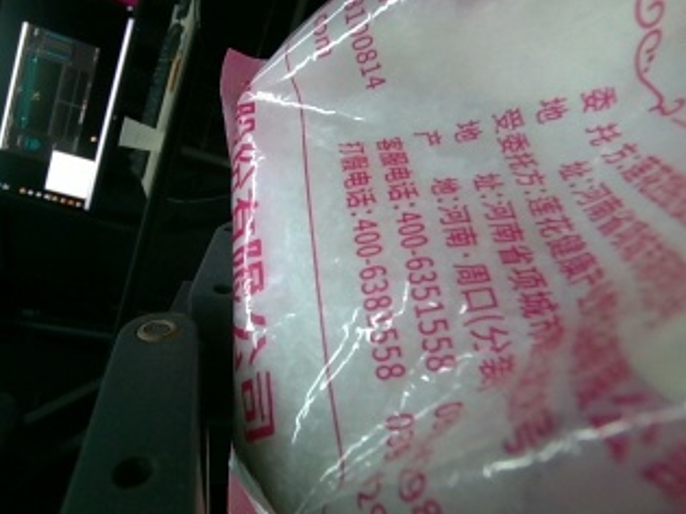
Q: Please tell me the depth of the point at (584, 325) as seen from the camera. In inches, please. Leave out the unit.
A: 2.8
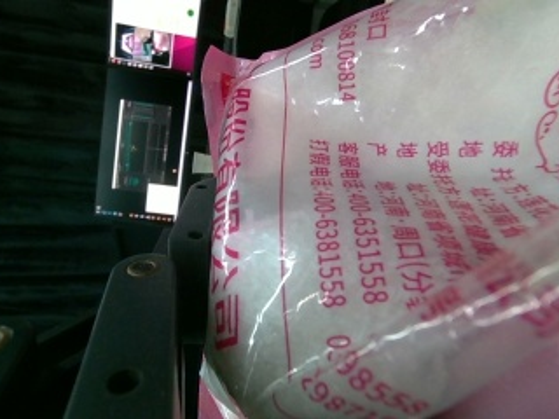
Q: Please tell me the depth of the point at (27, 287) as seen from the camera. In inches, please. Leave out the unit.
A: 75.4
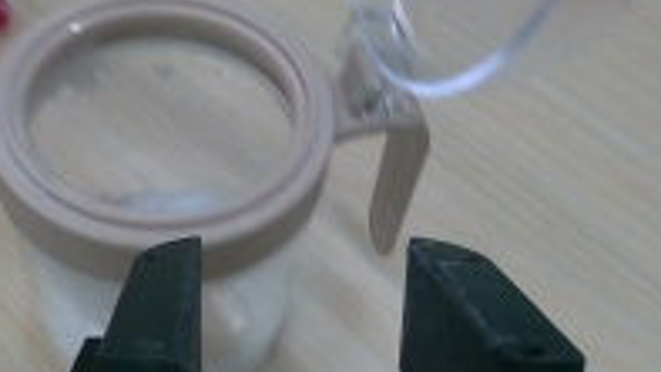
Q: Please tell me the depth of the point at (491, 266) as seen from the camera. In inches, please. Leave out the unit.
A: 3.8
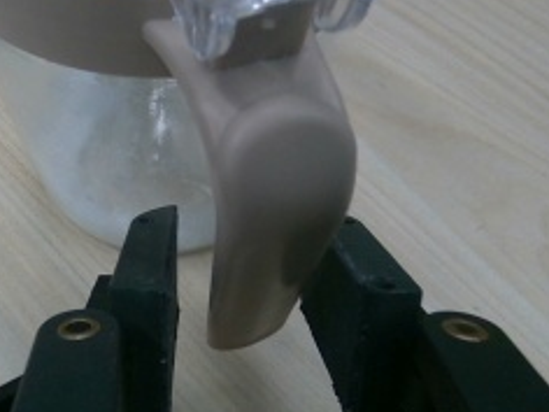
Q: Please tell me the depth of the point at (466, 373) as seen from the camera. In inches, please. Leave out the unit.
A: 2.5
